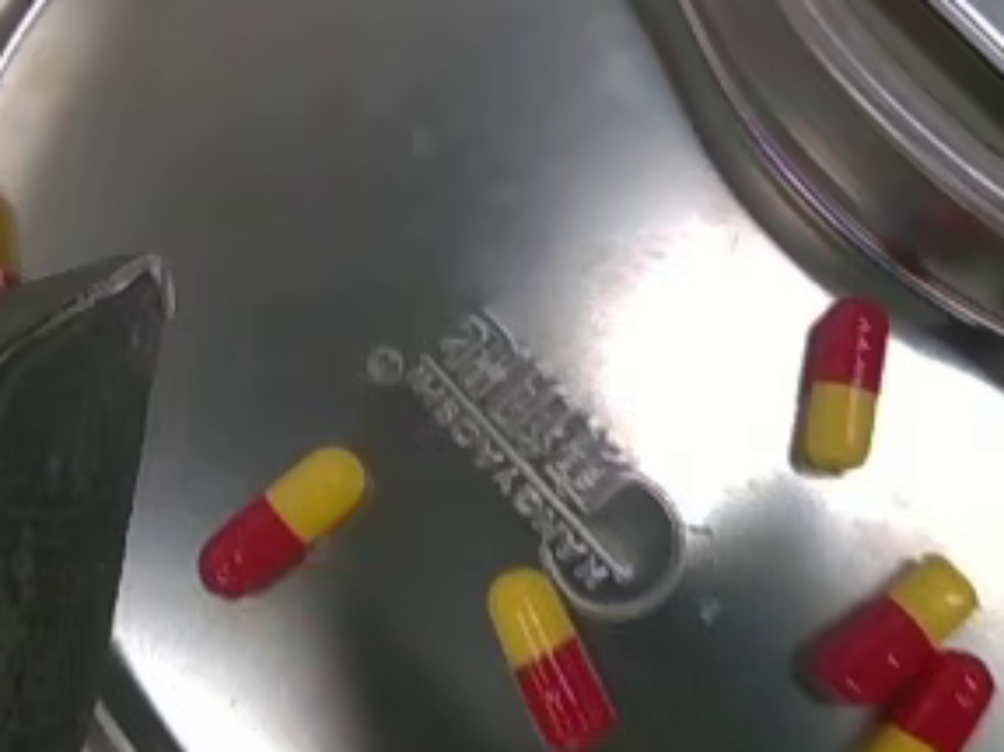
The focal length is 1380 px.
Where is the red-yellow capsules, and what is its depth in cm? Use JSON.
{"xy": [550, 662], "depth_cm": 14.5}
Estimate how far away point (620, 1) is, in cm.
17.4
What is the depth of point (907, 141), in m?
0.151
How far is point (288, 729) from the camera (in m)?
0.146
